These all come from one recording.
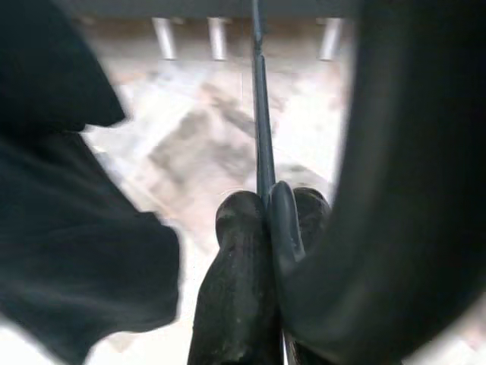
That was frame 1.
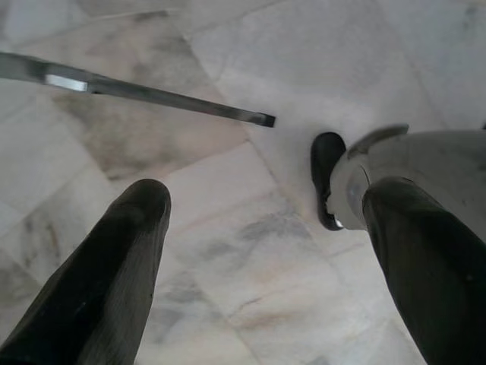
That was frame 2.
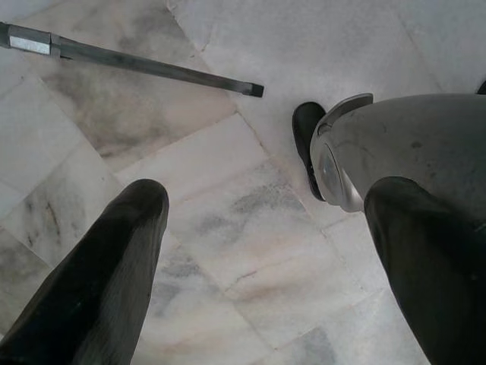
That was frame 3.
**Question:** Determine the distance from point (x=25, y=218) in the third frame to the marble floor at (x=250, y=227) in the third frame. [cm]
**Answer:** 51.1 cm

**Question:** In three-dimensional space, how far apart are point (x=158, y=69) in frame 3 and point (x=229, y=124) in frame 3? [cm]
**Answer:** 20.2 cm

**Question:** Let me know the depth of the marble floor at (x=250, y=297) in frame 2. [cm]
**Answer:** 64.3 cm

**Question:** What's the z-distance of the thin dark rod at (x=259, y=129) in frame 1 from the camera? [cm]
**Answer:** 12.7 cm

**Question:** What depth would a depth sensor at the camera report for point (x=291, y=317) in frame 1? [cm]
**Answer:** 6.8 cm

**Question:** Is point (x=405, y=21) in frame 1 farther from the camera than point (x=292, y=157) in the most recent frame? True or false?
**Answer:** false

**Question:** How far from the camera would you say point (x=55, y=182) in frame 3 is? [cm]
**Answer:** 64.5 cm

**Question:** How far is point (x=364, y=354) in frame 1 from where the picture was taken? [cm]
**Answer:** 6.0 cm

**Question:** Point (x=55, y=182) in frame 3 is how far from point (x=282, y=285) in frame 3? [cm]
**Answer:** 53.2 cm

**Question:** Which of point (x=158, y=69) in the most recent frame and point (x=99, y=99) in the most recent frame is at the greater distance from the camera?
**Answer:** point (x=99, y=99) in the most recent frame

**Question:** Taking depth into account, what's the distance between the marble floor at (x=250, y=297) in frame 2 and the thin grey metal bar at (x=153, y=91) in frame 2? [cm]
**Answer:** 46.3 cm

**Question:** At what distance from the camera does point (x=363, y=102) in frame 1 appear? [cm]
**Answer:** 8.0 cm

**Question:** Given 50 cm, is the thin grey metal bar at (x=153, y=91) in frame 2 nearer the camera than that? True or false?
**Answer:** true

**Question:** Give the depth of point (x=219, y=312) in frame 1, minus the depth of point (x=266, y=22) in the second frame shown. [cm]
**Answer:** -47.0 cm

